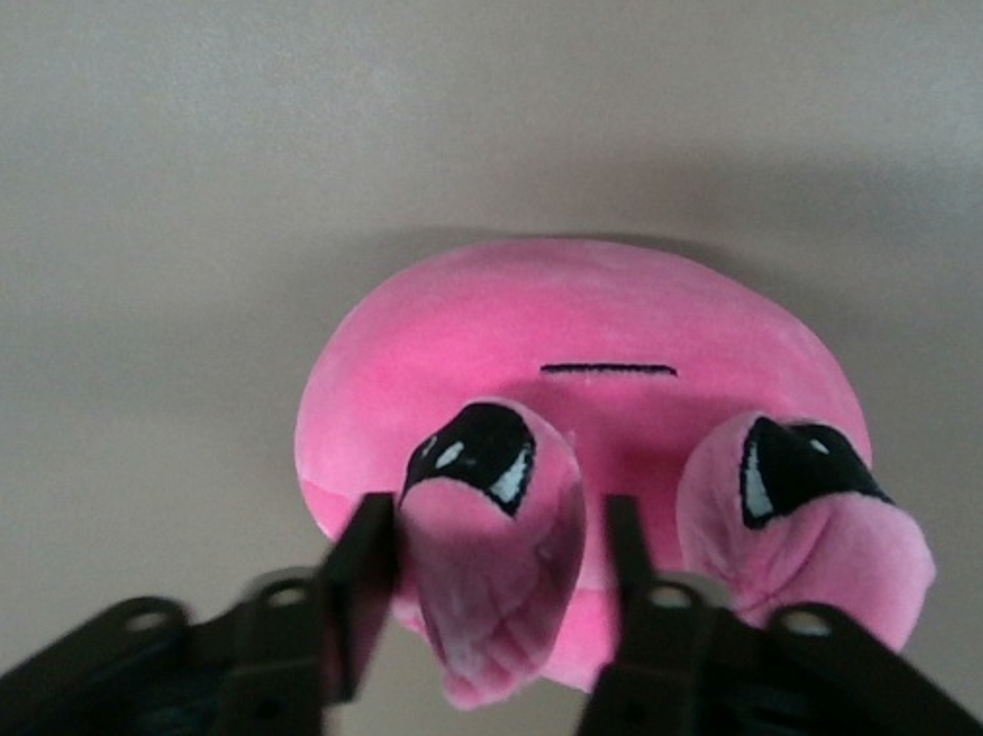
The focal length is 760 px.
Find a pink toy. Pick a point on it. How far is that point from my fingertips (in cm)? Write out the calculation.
Where the fingertips would meet: at (496, 562), depth ≈ 16.4 cm
Pink toy: at (513, 381), depth ≈ 19.1 cm
Ahead = object depth − fingertip depth = 19.1 − 16.4 = 2.7 cm
Right of the fingertips ≈ 0.3 cm
Down from the fingertips ≈ -3.6 cm
Straight-line distance = √(ahead² + right² + down²) = √(2.7² + 0.3² + (-3.6)²) = 4.5 cm
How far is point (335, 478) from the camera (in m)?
0.215
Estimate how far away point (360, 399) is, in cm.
21.0
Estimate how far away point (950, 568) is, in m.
0.343
